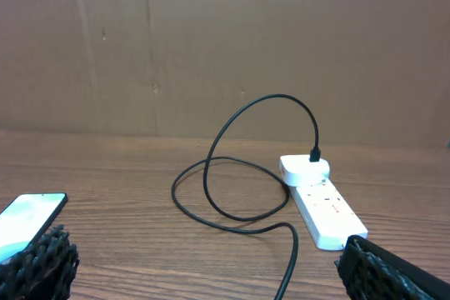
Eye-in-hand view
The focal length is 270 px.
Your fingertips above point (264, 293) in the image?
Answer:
yes
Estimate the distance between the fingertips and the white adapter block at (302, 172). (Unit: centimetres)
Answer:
33.0
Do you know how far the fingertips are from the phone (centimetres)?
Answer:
37.4
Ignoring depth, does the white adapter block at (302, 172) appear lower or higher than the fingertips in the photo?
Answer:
higher
